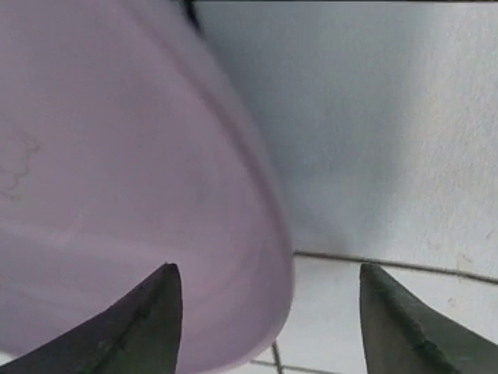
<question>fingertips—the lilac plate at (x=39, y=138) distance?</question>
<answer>7.3 centimeters</answer>
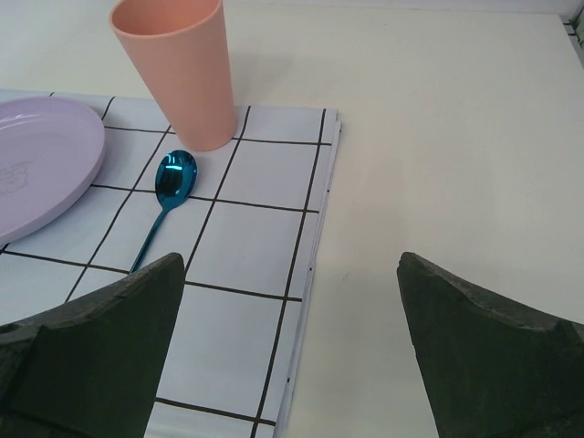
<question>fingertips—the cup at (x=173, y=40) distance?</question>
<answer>19.9 centimeters</answer>
